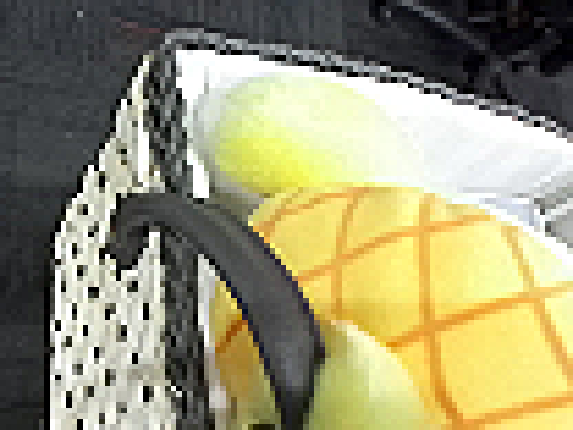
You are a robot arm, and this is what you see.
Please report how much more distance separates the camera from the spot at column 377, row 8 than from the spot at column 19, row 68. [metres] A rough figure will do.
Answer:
0.65
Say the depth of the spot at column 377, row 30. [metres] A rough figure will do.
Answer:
1.43
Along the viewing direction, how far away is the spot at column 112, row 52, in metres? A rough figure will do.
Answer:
0.90
